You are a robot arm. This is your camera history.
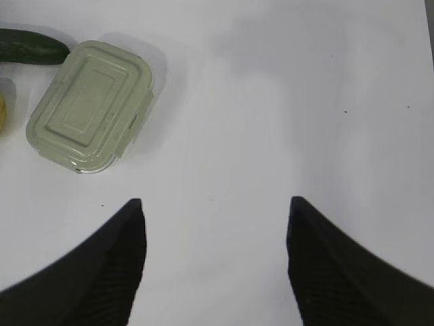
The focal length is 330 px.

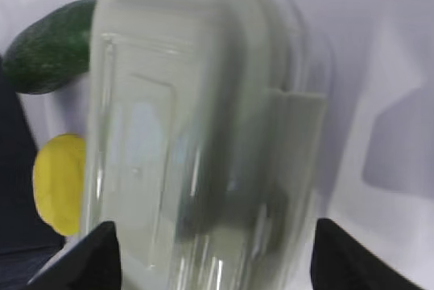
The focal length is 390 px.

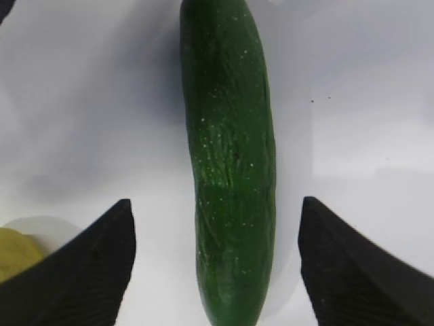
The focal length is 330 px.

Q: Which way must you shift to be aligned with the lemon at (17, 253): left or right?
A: left
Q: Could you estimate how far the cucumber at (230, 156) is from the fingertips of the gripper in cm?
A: 4 cm
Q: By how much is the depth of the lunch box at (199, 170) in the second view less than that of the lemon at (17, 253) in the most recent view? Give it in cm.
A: 5 cm
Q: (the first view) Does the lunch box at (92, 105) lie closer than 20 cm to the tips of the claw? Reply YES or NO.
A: NO
